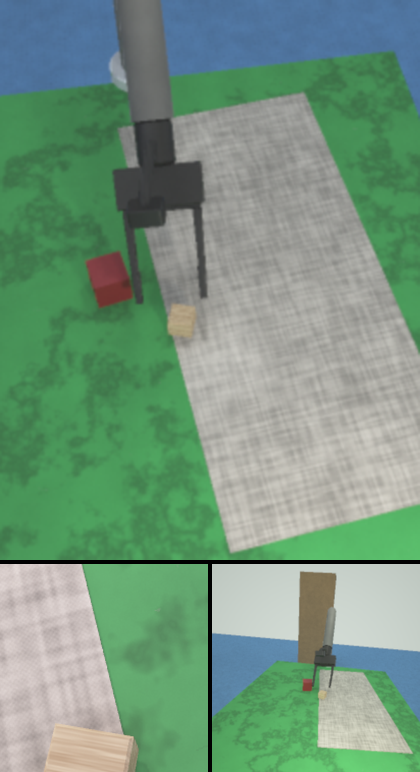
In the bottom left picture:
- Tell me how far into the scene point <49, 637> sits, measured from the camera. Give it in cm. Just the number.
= 22.0
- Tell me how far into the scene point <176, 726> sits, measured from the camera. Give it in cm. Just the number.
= 19.9
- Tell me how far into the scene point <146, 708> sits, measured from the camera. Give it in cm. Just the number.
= 20.3
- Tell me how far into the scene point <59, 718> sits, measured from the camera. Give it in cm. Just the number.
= 20.5
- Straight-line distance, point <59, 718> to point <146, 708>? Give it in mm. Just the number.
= 40
